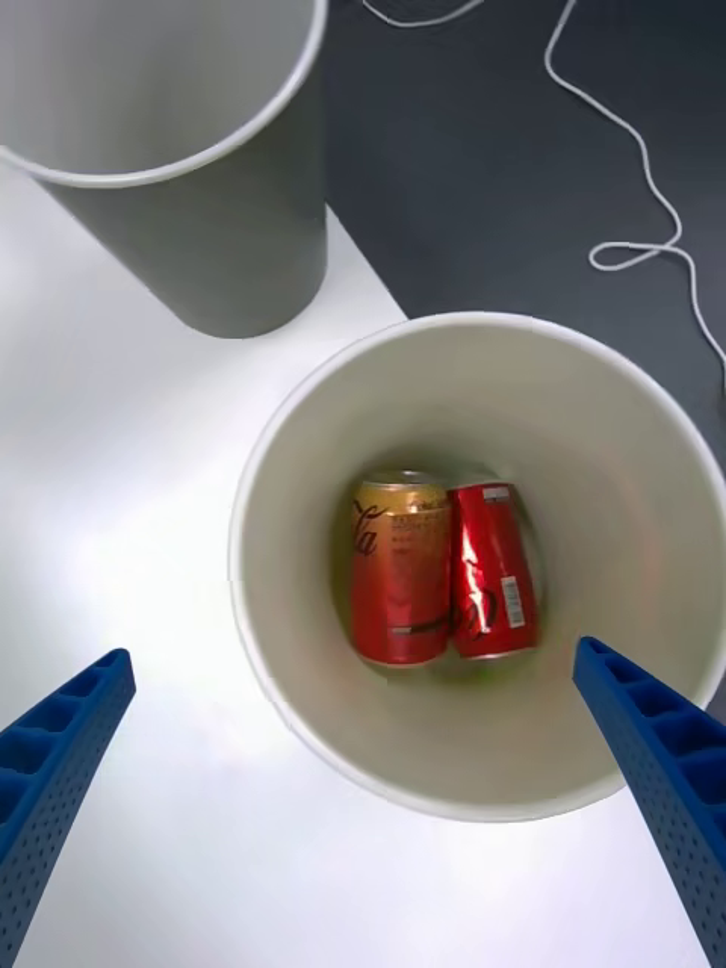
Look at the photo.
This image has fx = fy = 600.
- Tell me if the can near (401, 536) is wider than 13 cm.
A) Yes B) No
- B) No
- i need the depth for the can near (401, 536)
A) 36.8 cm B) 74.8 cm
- A) 36.8 cm
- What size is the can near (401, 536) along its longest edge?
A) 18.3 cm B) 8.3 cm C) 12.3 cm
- C) 12.3 cm
